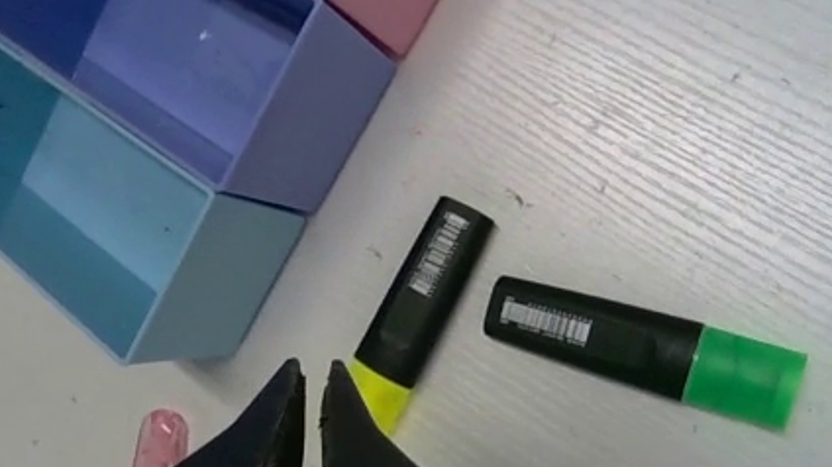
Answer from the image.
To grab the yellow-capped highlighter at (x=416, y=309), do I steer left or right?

For the yellow-capped highlighter at (x=416, y=309), it's right.

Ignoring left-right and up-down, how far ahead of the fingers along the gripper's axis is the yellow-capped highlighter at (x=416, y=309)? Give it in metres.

0.100 metres or so.

